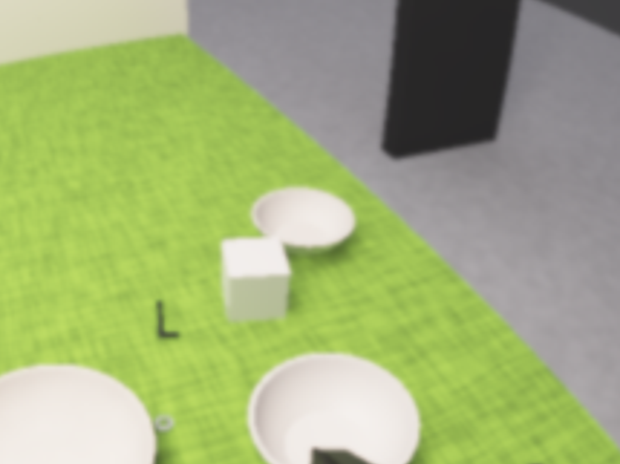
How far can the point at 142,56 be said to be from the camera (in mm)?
1119

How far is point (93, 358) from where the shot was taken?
0.501 m

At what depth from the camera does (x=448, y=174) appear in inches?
94.71

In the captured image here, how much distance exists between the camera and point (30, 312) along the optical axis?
1.763ft

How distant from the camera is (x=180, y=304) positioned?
1.871 feet

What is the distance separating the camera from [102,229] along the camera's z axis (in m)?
0.656

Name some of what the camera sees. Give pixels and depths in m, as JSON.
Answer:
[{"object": "bowl", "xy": [44, 453], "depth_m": 0.411}]

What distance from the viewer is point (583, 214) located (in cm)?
227.2
